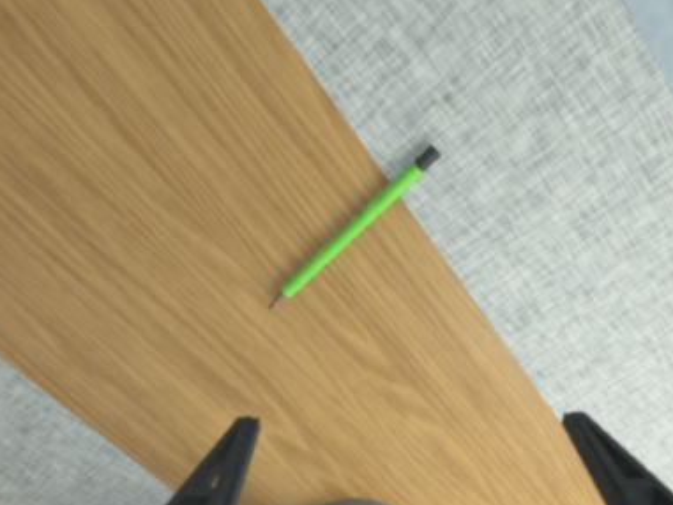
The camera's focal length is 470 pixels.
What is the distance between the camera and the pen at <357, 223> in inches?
10.4
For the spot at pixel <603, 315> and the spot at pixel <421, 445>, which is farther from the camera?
spot at pixel <421, 445>
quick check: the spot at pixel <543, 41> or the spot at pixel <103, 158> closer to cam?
spot at pixel <543, 41>
